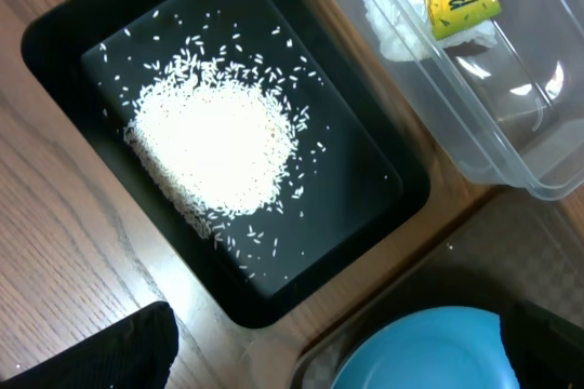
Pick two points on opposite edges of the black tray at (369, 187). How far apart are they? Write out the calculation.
Physical size ≈ 20.5 cm
Edges: (130, 192), (326, 35)
Size in the image = √((326 - 130)² + (192 - 35)²) = 251 px
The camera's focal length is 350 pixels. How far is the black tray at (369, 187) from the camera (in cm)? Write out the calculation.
Depth = focal length × physical size / size in the image = 350 × 20.5 / 251 = 28.6 cm
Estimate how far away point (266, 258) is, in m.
0.294
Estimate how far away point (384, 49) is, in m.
0.283
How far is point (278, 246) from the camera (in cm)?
29.6
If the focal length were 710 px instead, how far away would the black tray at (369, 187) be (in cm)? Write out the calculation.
Depth = focal length × physical size / size in the image = 710 × 20.5 / 251 = 58.0 cm
